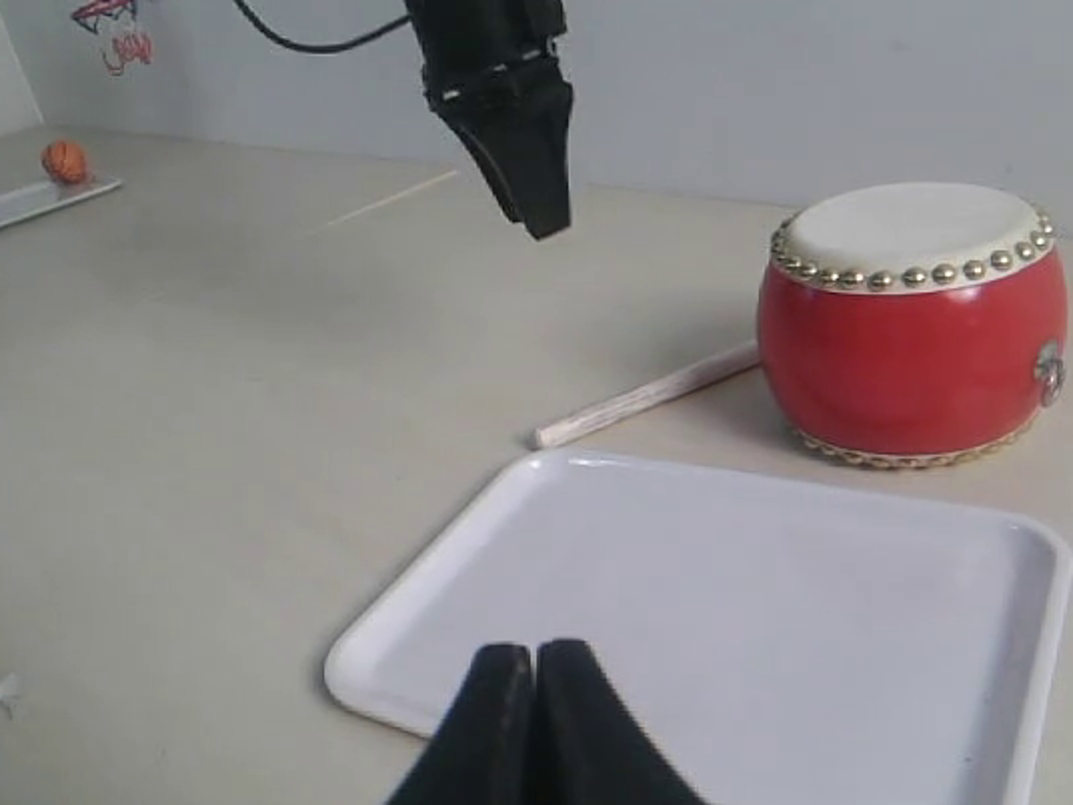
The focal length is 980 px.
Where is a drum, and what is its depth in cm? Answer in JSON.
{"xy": [913, 301], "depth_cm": 42.7}
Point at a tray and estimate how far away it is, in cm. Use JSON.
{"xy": [833, 655], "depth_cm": 38.1}
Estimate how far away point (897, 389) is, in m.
0.445
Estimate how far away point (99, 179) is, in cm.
135.5
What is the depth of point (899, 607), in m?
0.397
